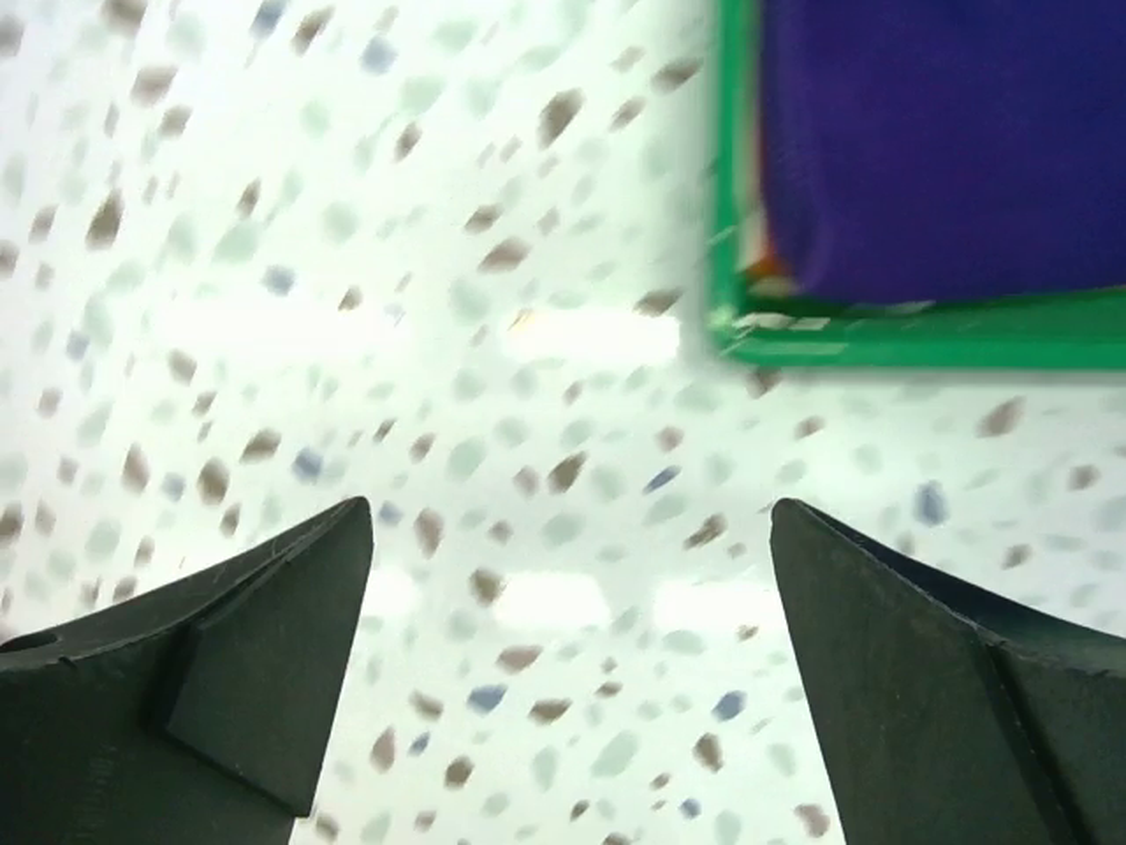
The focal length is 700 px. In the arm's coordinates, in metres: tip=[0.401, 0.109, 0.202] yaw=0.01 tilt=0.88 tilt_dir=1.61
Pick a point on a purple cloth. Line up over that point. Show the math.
Purple cloth: pixel (943, 136)
Going straight down, the gripper lands at: (591, 469)
Offset right in the image ≈ 0.144 m
Offset up in the image ≈ 0.138 m
Image right, in the arm's axes = (cos(yaw), sin(yaw)) = (cos(0.01), sin(0.01)) = (1.000, 0.010)
Image up, in the arm's axes = (-sin(yaw), cos(yaw)) = (-0.010, 1.000)
Move = offset right × image right + offset up × image up = 0.144 × (1.000, 0.010) + 0.138 × (-0.010, 1.000) = (0.143, 0.139) m
New position = tip + move = (0.401, 0.109) + (0.143, 0.139) = (0.544, 0.248) m
Distance to move = √(0.143² + 0.139²) = 0.199 m
Lined up to begin with (within 0.02 m)? 0.199 ≥ 0.02, so no
